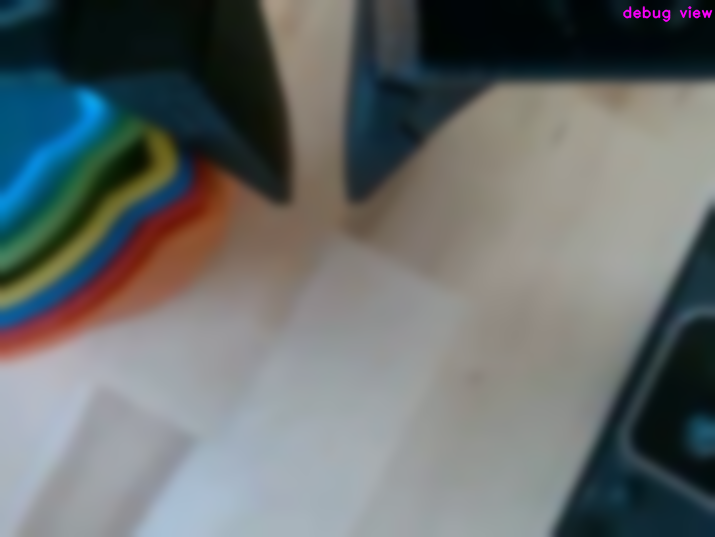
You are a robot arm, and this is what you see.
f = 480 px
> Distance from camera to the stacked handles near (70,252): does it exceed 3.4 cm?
yep
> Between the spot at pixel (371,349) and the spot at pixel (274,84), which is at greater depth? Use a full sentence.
Of the spot at pixel (371,349) and the spot at pixel (274,84), the more distant from the viewpoint is the spot at pixel (371,349).
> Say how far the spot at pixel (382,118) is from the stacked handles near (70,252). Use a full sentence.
A straight line from the spot at pixel (382,118) to the stacked handles near (70,252) would be 5.7 cm long.
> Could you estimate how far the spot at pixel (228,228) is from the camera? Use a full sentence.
Along the camera's viewing axis, the spot at pixel (228,228) is 13.7 cm out.
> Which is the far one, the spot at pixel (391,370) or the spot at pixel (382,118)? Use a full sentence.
Of the two, the spot at pixel (391,370) and the spot at pixel (382,118), the farther is the spot at pixel (391,370).
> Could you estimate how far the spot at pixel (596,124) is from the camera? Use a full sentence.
The spot at pixel (596,124) is at a depth of 14.2 cm.
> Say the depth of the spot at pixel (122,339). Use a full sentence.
Along the camera's viewing axis, the spot at pixel (122,339) is 13.5 cm out.
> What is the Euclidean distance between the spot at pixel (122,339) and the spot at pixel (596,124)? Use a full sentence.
distance from the spot at pixel (122,339) to the spot at pixel (596,124) is roughly 15.1 cm
